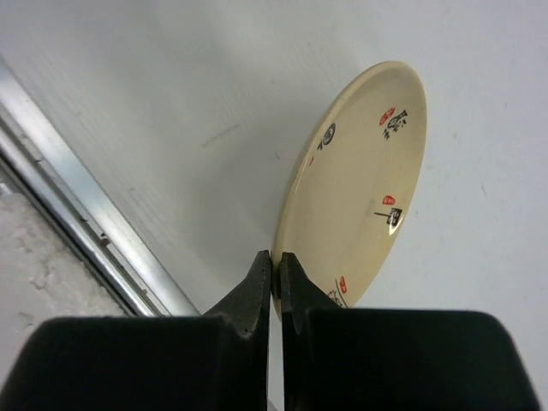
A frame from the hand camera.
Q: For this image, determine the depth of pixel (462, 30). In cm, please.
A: 29.2 centimeters
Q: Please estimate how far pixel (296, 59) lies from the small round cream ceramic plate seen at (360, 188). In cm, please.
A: 11.8 centimeters
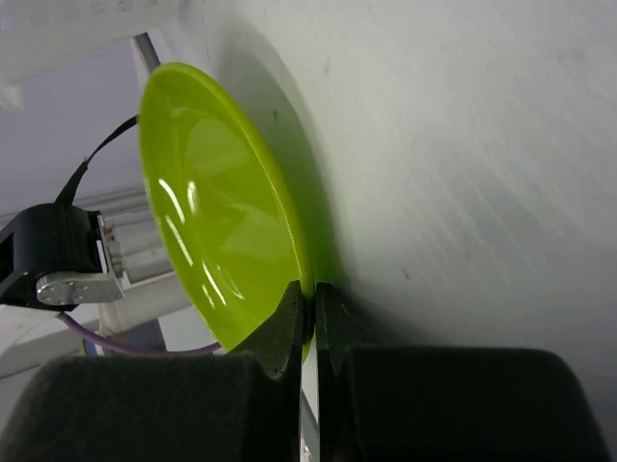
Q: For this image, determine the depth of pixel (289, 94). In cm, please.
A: 13.3 centimeters
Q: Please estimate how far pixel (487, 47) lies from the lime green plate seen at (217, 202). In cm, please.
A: 17.5 centimeters
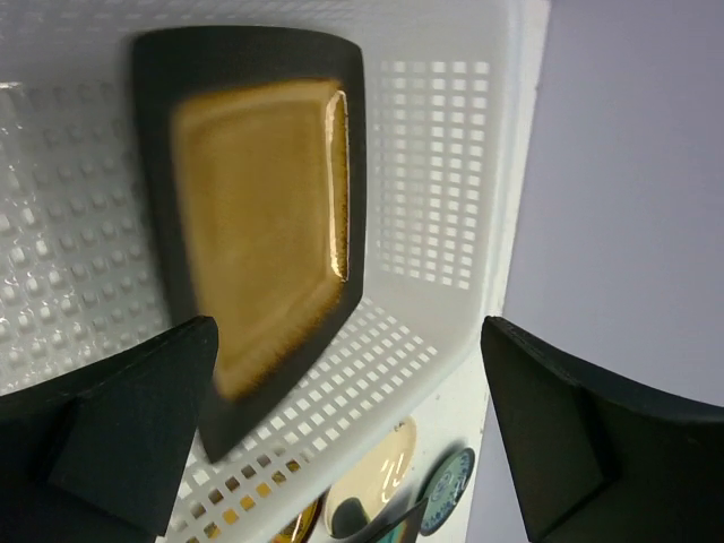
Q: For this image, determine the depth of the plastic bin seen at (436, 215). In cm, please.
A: 32.5 centimeters
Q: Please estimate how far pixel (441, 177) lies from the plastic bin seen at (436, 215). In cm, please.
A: 3.0 centimeters
